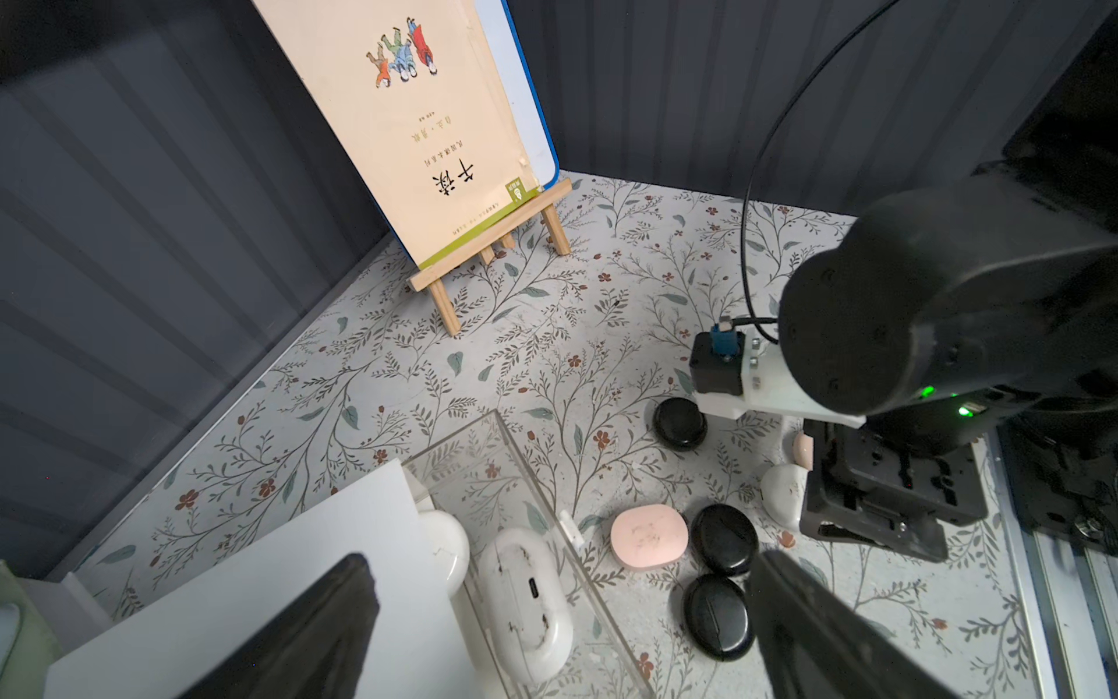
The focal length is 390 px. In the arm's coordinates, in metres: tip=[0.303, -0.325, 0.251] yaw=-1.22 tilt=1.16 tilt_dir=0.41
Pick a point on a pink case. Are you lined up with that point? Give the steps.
Pink case: at (650, 530)
Where the gripper would land if lowered vertically: (600, 651)
Offset right in the picture: about 0.042 m
Offset up in the picture: about 0.066 m
Picture right, in the arm's axes = (cos(yaw), sin(yaw)) = (cos(-1.22), sin(-1.22)) = (0.344, -0.939)
Picture up, in the arm's axes = (-sin(yaw), cos(yaw)) = (0.939, 0.344)
Move = offset right * picture right + offset up * picture up = 0.042 * (0.344, -0.939) + 0.066 * (0.939, 0.344) = (0.076, -0.017) m
Target = tip + move = (0.303, -0.325) + (0.076, -0.017) = (0.379, -0.342) m
Length of the move = sqrt(0.076^2 + (-0.017)^2) = 0.078 m
Lined up (within 0.02 m)? 0.078 >= 0.02, so no
